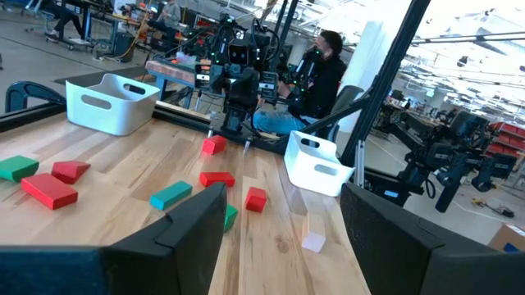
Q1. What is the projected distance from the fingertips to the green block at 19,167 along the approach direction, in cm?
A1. roughly 21.2cm

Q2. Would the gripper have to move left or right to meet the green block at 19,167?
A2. left

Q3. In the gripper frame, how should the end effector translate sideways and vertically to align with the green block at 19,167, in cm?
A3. left: 32.6cm; down: 8.1cm

